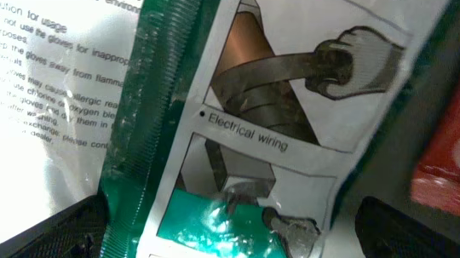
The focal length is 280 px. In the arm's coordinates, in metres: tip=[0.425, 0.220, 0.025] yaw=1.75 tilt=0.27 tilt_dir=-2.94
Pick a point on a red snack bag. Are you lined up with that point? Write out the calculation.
Red snack bag: at (457, 176)
Spot straight below the gripper: (225, 211)
Error right in the image: about 0.073 m
Error up in the image: about 0.016 m
Image right, in the arm's axes = (cos(yaw), sin(yaw)) = (cos(1.75), sin(1.75)) = (-0.178, 0.984)
Image up, in the arm's axes = (-sin(yaw), cos(yaw)) = (-0.984, -0.178)
Move = error right * image right + error up * image up = 0.073 * (-0.178, 0.984) + 0.016 * (-0.984, -0.178) = (-0.029, 0.069) m
Goal = tip + move = (0.425, 0.220) + (-0.029, 0.069) = (0.396, 0.289) m
Distance to move = sqrt((-0.029)^2 + 0.069^2) = 0.075 m
Lined up (within 0.02 m)? 0.075 >= 0.02, so no
